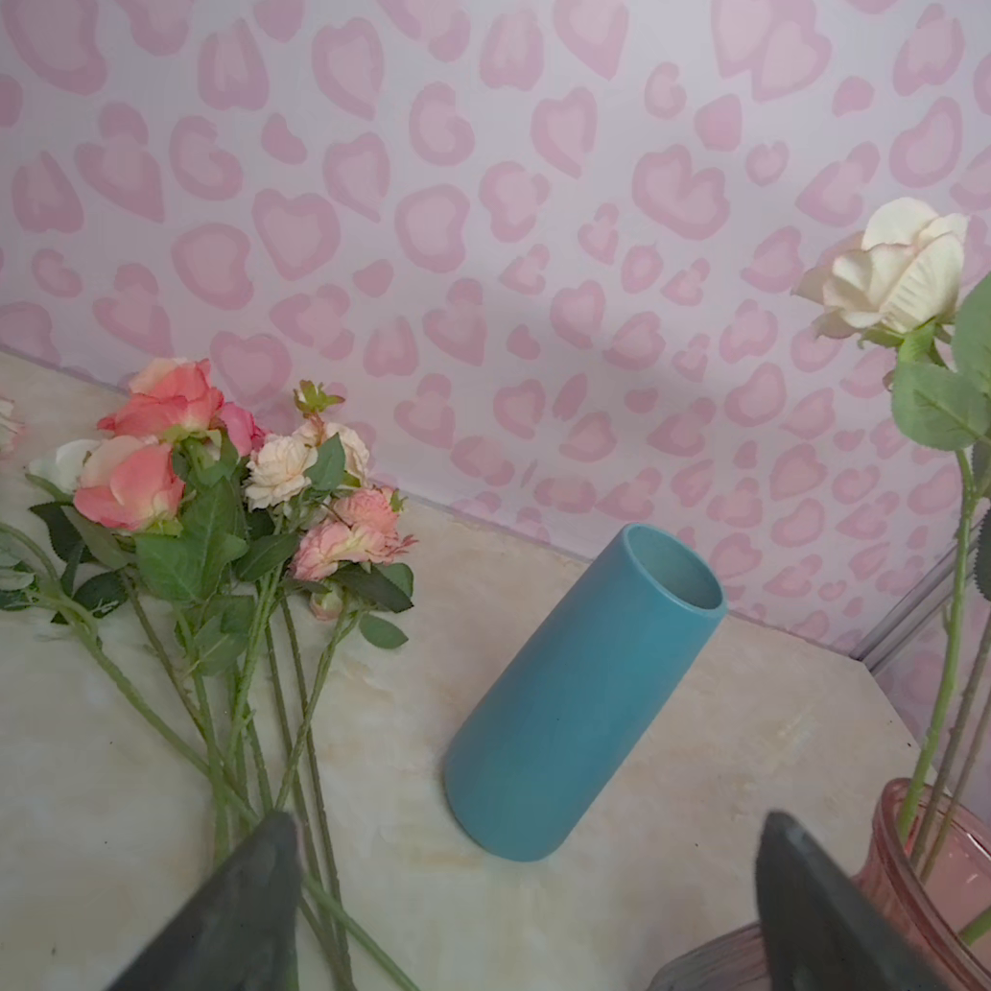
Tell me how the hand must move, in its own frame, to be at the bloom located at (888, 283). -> Right by 6.9 in; up by 1.2 in; forward by 9.6 in
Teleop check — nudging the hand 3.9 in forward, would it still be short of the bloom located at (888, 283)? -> Yep
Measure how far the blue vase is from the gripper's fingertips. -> Roughly 10.9 in
